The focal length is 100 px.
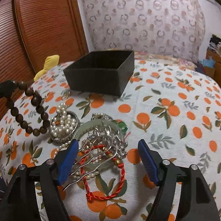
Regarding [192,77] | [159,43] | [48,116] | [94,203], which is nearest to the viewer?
[94,203]

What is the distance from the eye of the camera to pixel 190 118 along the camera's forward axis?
0.466ft

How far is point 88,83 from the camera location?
20.6cm

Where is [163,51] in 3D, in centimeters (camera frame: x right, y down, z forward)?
(100.4, -112.4, 157.2)

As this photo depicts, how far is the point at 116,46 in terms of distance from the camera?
72.77 inches

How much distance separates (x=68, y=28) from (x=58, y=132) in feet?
4.162

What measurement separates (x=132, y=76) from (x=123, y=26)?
1.959m

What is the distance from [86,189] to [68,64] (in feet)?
1.518

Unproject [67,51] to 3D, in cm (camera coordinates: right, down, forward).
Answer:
(-47.7, -67.2, 97.9)

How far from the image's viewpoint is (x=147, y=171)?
0.266 feet

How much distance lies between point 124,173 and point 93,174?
37mm

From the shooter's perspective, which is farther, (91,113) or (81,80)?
(81,80)

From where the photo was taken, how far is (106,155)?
119 millimetres

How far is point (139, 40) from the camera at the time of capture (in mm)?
1612

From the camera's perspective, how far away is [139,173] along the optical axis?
0.339 ft

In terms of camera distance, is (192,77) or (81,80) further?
(192,77)

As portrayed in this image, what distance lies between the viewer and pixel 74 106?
200mm
